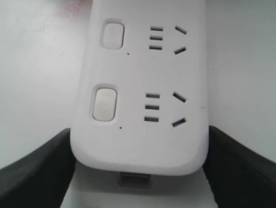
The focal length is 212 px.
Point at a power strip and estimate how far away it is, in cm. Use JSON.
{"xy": [142, 138], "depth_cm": 9.5}
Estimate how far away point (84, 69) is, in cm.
10.6
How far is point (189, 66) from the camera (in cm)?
10.7
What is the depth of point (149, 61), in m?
0.107
